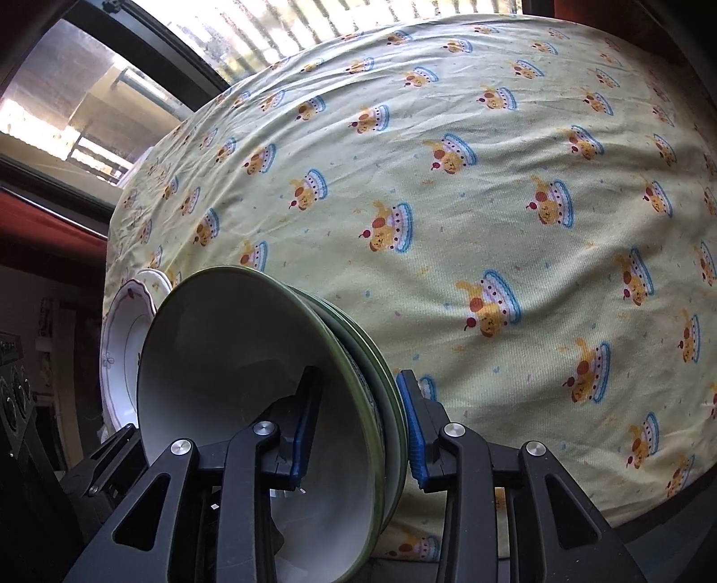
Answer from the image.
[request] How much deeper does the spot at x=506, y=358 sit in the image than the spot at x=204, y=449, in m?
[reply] 0.071
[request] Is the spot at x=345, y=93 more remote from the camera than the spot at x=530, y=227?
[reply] yes
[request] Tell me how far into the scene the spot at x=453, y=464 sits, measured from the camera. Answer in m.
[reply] 0.068
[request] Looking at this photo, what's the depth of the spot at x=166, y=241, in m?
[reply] 0.282
